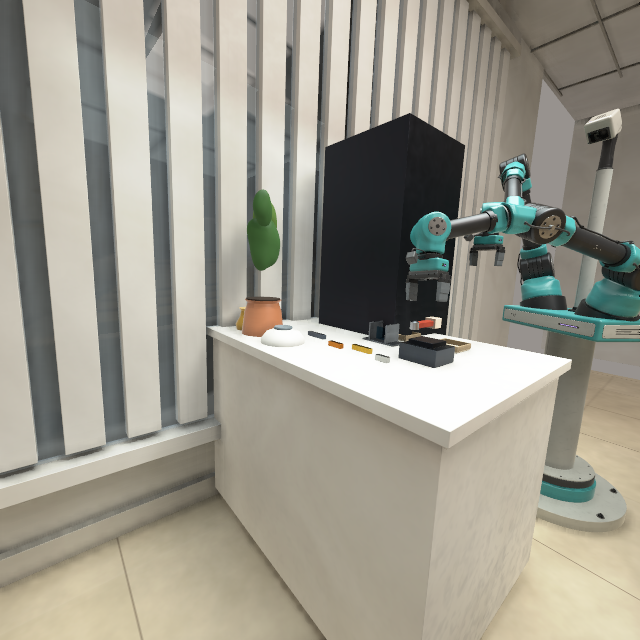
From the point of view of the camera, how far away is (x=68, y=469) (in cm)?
93.0

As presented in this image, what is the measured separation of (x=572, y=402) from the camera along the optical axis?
1.341 meters

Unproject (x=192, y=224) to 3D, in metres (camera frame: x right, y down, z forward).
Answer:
(-0.440, -0.329, 1.095)

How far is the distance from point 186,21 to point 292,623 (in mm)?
1808

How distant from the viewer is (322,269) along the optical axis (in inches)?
52.91

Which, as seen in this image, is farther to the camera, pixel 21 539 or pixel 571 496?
pixel 571 496

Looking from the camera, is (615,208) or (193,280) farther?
(615,208)

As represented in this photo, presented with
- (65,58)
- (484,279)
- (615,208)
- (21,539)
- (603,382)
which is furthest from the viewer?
(615,208)

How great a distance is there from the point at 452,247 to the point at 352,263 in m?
0.408

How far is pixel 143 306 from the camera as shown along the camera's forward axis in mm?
1035

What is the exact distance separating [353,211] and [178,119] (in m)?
0.649

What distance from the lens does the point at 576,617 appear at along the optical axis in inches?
36.09

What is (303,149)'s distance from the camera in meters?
1.337

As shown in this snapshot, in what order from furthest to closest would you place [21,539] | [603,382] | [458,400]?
[603,382]
[21,539]
[458,400]

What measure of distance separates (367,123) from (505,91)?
163.6 cm

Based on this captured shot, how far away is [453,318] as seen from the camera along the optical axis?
239.8cm

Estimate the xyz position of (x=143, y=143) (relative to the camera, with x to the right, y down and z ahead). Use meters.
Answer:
(-0.539, -0.539, 0.970)

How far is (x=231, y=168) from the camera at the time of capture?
1.154 metres

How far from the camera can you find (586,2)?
2.249 m

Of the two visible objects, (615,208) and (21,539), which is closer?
(21,539)

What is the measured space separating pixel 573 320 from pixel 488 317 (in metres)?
1.873

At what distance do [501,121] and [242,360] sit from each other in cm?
270.6

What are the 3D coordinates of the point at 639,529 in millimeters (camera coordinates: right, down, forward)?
(1258, 825, 1251)
